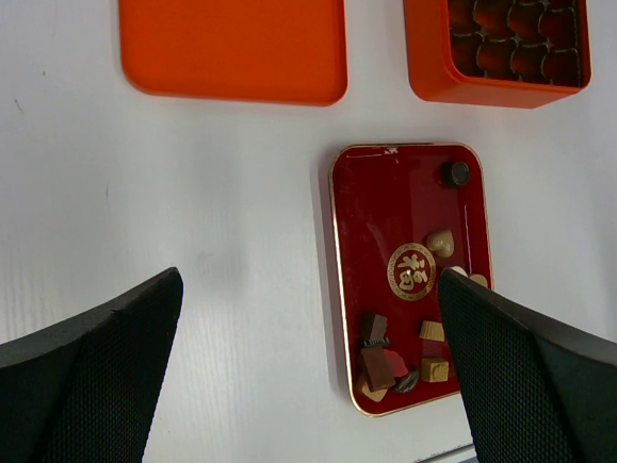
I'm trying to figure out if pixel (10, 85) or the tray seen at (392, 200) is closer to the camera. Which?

pixel (10, 85)

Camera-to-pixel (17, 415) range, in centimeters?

6.9 cm

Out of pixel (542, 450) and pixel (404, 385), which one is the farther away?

pixel (404, 385)

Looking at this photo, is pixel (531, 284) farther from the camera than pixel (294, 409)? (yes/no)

yes

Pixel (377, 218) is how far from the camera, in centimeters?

38.6 cm

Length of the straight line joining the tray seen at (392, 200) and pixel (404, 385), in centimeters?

17.1 cm

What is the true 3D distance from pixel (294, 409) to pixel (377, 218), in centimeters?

18.3 cm

